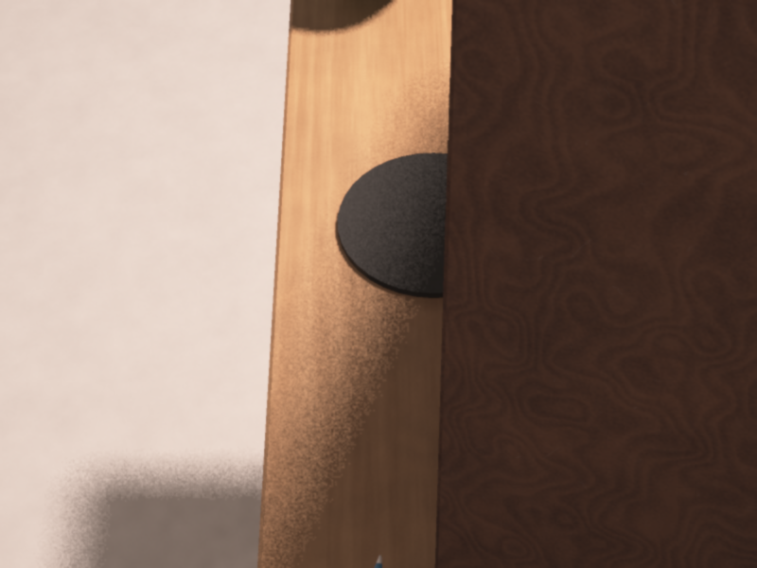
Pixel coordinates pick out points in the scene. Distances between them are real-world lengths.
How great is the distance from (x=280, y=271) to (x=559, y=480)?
26.0 cm

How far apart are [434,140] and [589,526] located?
0.319 meters

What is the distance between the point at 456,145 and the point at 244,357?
1.123 m

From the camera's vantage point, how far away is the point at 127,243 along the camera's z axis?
1598 millimetres

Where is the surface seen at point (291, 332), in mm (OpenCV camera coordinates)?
(-43, 24, 681)

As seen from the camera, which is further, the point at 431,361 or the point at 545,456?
the point at 431,361

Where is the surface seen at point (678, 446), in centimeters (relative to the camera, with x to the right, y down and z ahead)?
(9.8, 5.3, 44.8)

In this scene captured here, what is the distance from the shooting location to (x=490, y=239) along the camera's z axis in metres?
0.407

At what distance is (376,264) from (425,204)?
4.9cm

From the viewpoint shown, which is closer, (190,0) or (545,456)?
(545,456)

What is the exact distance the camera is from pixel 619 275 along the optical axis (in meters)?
0.398

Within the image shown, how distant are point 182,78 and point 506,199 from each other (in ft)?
4.737

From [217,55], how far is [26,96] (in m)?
0.250

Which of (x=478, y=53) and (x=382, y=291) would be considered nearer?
(x=478, y=53)

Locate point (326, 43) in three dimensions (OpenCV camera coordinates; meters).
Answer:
(-0.031, -0.144, 0.825)

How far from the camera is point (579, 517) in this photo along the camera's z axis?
0.500 meters

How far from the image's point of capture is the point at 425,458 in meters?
0.632

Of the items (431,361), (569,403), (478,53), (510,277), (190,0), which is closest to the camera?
(478,53)

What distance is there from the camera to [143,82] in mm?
1781

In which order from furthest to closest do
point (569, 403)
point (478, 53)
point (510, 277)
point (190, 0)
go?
point (190, 0)
point (569, 403)
point (510, 277)
point (478, 53)

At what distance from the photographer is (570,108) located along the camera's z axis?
35.9 centimetres

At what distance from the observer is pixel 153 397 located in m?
1.455

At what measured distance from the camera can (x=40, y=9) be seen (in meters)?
1.882
